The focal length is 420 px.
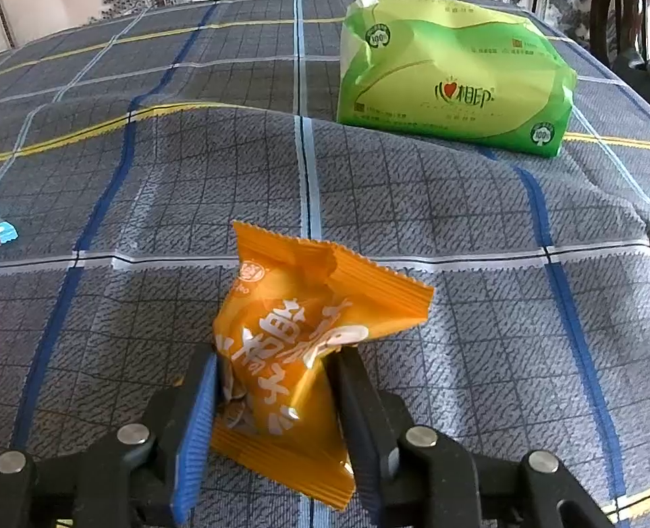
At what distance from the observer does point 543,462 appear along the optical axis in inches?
2.77

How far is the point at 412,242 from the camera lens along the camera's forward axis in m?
0.167

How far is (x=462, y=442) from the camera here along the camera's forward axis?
0.117m

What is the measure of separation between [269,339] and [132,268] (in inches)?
3.11

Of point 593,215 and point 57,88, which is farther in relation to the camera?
point 57,88

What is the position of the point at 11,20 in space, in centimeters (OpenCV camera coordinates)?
(-83.1, -66.3, 73.5)

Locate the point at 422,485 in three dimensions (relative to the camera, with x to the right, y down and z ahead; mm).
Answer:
(20, 44, 72)

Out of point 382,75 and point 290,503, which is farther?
point 382,75

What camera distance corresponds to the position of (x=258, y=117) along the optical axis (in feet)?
0.666

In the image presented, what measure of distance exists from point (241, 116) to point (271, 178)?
45 mm

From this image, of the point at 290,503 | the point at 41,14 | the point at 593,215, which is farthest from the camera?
the point at 41,14

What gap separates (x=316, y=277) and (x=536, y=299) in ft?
0.302

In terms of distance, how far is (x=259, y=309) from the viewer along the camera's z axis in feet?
0.389

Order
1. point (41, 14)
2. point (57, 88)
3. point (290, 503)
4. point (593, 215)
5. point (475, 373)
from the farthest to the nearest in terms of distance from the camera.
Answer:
point (41, 14), point (57, 88), point (593, 215), point (475, 373), point (290, 503)

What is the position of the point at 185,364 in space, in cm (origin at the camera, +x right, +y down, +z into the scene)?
(-4.6, 3.4, 13.0)

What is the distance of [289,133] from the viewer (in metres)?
0.194

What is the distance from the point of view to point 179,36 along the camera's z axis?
35.4 centimetres

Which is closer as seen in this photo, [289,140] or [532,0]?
[289,140]

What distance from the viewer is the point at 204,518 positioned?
99 mm

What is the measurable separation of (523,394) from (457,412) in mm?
26

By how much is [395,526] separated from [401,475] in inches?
0.44

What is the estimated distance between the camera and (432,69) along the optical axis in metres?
0.190

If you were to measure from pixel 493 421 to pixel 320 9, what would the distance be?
1.427ft
